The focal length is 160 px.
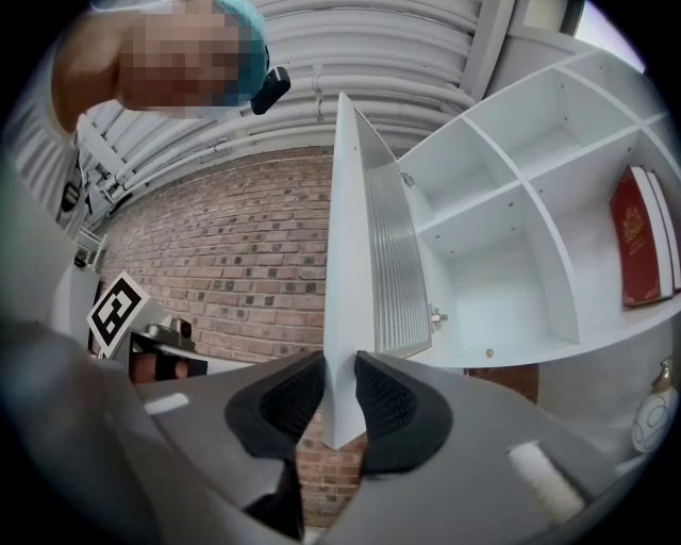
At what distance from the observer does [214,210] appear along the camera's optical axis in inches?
31.53

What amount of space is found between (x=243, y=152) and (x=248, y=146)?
0.08 m

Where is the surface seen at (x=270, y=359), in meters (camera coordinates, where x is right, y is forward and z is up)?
(-0.251, 0.515, -0.318)

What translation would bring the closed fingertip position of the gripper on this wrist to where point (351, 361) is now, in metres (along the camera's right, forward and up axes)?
(0.015, 0.002, -0.013)

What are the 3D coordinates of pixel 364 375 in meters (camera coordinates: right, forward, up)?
(0.015, 0.091, -0.066)

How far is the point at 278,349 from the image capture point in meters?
0.53

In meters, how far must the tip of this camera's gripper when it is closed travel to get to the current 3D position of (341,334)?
0.01

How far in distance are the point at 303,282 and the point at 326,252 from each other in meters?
0.15

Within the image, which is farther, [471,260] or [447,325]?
[471,260]

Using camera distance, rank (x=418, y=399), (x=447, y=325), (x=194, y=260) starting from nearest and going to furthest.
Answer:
(x=418, y=399)
(x=447, y=325)
(x=194, y=260)

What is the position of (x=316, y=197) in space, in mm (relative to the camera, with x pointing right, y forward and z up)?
(-122, 781, 383)

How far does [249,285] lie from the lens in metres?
0.62

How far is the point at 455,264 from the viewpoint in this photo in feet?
1.57

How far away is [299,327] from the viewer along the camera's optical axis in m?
0.56

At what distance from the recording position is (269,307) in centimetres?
58.5

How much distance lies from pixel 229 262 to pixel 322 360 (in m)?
0.76

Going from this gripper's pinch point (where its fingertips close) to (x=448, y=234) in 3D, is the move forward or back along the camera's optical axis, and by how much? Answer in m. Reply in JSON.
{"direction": "forward", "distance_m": 0.269}

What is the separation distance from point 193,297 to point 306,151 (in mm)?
1134

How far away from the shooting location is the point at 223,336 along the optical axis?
0.54m

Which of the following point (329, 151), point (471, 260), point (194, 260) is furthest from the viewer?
point (329, 151)

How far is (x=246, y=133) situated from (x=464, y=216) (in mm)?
1429

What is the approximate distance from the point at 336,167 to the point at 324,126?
1111 mm

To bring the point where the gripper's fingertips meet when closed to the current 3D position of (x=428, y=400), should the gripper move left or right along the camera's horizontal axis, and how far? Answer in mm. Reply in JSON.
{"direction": "right", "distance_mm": 40}

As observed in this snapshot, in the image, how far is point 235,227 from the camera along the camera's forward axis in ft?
2.42

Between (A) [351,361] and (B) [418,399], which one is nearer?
(B) [418,399]

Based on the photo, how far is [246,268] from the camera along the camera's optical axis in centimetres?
64.8

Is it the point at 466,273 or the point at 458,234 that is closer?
the point at 458,234
